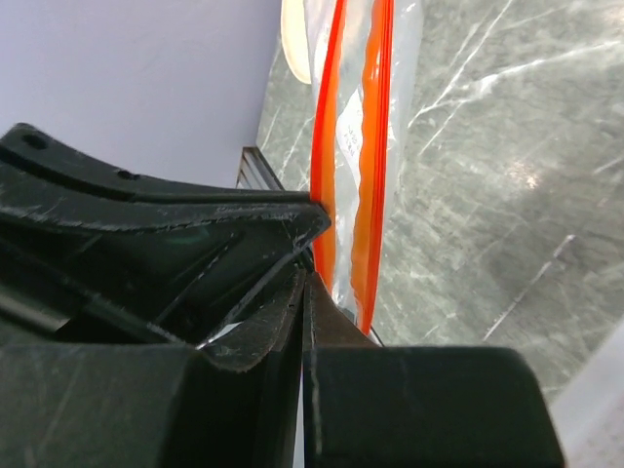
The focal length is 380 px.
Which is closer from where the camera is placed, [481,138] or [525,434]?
[525,434]

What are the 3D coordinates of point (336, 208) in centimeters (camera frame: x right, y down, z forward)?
(0.8, -1.0, 16.8)

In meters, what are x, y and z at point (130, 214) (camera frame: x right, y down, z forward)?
(-0.067, -0.006, 0.135)

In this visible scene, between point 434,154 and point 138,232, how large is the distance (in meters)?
0.260

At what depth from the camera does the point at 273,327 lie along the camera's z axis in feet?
0.294

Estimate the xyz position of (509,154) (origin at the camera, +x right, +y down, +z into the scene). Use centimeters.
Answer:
(13.3, -5.4, 26.6)

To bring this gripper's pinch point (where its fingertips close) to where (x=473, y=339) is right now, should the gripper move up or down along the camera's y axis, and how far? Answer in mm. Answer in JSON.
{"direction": "down", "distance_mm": 67}

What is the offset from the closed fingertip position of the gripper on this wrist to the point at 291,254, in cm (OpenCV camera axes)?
(-0.7, -0.9, 1.3)

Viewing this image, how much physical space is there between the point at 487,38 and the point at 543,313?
19.7 cm

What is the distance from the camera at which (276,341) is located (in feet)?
0.266

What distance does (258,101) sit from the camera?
0.662m

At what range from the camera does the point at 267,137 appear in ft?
2.071

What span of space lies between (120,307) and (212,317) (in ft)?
0.125

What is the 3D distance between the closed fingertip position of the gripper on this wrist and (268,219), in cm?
2.8

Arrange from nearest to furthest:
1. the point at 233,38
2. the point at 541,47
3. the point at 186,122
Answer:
the point at 541,47 → the point at 233,38 → the point at 186,122

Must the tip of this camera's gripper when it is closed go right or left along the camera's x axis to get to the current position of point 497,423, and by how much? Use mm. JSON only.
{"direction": "right", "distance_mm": 19}

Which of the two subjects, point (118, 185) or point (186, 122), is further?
point (186, 122)

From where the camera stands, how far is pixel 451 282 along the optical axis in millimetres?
319

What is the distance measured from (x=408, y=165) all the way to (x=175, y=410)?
345 mm

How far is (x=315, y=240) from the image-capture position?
0.167 m

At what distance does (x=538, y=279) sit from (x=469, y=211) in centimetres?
7.2

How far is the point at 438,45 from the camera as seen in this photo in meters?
0.313

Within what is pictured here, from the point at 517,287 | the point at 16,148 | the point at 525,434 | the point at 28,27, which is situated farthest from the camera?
the point at 28,27

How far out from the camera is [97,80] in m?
0.541

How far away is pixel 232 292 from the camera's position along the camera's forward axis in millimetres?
164

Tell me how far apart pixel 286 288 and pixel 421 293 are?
254mm

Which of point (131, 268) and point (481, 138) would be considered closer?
point (131, 268)
